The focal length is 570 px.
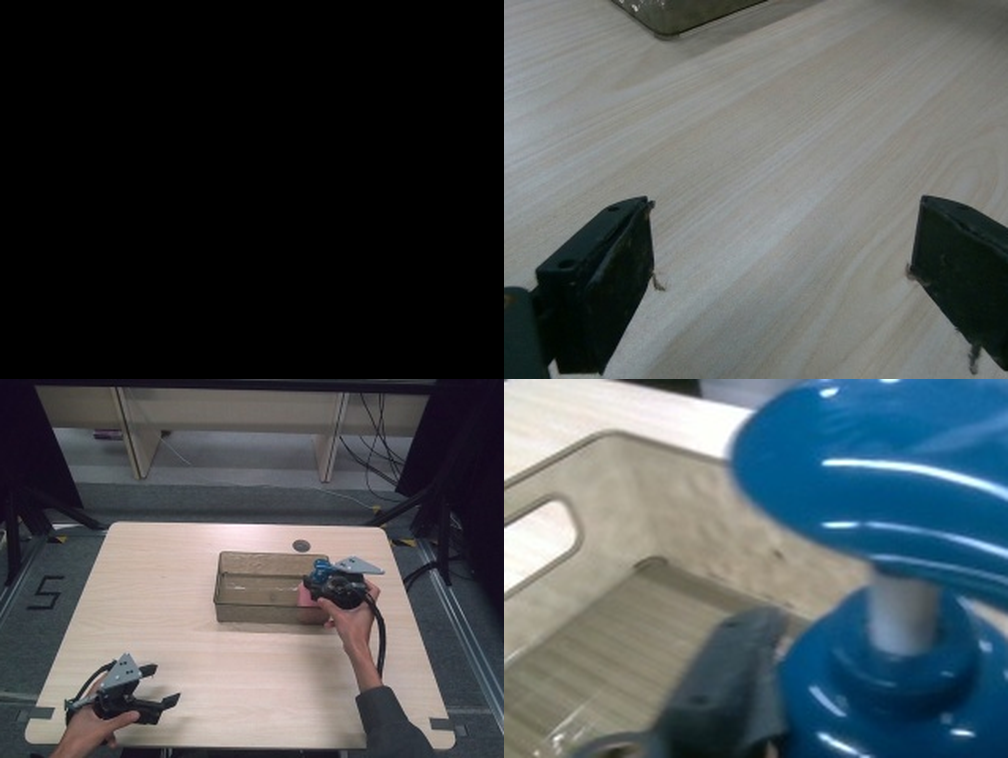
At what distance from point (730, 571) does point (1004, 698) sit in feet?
0.804

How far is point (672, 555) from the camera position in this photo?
0.324m

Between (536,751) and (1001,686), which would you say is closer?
(1001,686)

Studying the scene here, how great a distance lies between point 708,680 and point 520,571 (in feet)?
0.996

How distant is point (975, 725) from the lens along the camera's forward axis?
5.7 centimetres

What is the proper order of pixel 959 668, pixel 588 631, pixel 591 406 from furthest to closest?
1. pixel 591 406
2. pixel 588 631
3. pixel 959 668

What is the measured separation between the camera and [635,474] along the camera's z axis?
0.297 meters

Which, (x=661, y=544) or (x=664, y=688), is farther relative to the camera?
(x=661, y=544)

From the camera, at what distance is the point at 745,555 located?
0.285m

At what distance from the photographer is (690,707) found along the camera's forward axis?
0.067 metres

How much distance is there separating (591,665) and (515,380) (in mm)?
417

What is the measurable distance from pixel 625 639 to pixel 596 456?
0.087 metres

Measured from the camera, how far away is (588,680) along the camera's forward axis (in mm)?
269

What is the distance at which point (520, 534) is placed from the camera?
378 mm

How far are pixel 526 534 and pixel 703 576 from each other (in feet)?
0.424

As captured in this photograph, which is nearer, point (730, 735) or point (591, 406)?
point (730, 735)

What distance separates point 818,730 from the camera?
0.204 ft

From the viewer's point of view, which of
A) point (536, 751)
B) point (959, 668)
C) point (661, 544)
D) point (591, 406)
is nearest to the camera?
point (959, 668)

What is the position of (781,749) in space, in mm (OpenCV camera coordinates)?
(3, 22, 67)

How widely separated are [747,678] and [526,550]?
0.320 m

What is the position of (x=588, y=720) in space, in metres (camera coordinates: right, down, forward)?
(-0.069, 0.064, 0.251)

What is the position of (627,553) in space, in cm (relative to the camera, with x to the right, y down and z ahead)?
(-6.6, -0.8, 31.8)

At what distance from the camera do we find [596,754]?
0.067m
